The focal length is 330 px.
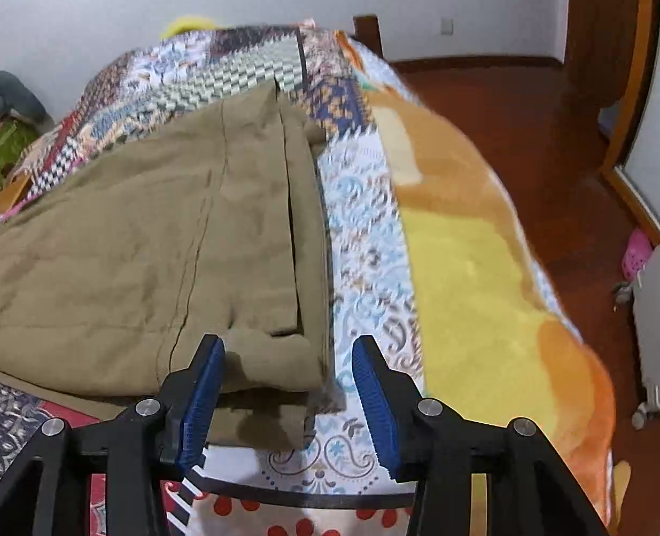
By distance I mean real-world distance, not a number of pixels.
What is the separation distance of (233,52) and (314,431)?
61.1cm

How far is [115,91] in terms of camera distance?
51.6 centimetres

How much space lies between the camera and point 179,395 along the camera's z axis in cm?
7.9

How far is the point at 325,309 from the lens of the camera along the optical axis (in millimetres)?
172

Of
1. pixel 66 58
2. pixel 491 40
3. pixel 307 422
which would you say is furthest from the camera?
pixel 491 40

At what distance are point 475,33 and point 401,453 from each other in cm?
198.7

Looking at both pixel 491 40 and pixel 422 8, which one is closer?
pixel 422 8

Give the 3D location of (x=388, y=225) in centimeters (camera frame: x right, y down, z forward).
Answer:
(3.8, -2.7, 21.0)

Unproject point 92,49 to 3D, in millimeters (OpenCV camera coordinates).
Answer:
(-1074, -1047, 994)

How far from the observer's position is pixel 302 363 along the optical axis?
130 millimetres

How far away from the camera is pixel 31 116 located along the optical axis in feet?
3.401

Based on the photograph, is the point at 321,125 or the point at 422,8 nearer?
the point at 321,125

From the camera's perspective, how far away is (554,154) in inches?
41.59

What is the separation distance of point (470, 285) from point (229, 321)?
0.460 feet

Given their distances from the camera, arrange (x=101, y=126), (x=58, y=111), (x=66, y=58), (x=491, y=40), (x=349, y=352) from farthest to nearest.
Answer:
(x=491, y=40)
(x=58, y=111)
(x=66, y=58)
(x=101, y=126)
(x=349, y=352)

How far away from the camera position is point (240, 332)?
0.138 m

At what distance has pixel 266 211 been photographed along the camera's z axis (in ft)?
0.693

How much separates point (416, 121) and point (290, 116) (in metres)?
0.121

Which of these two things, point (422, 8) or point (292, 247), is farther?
point (422, 8)

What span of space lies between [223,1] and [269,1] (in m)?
0.204

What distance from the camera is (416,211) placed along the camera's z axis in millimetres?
225

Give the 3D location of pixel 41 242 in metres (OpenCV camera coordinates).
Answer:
(-0.237, -0.021, 0.197)

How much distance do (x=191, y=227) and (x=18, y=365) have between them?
147mm
